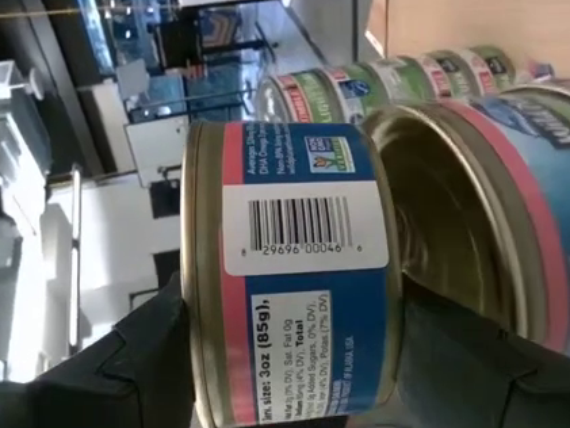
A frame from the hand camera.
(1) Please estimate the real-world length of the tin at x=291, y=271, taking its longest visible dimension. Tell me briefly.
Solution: Lengthwise, the tin at x=291, y=271 comes in at around 6.6 centimeters.
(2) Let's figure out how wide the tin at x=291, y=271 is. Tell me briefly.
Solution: The physical width of the tin at x=291, y=271 comes out to 4.3 centimeters.
